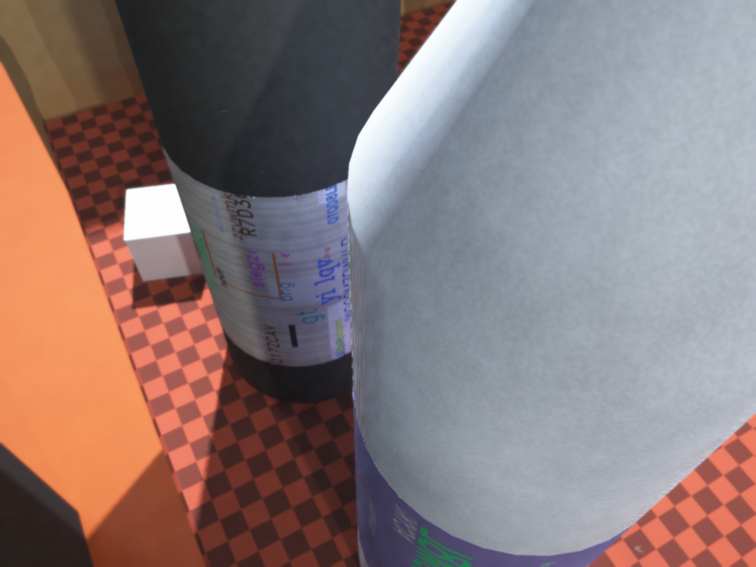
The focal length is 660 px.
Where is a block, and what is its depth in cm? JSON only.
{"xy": [159, 234], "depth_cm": 36.3}
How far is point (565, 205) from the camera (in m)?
0.083
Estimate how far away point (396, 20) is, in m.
0.203
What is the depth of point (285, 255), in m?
0.246
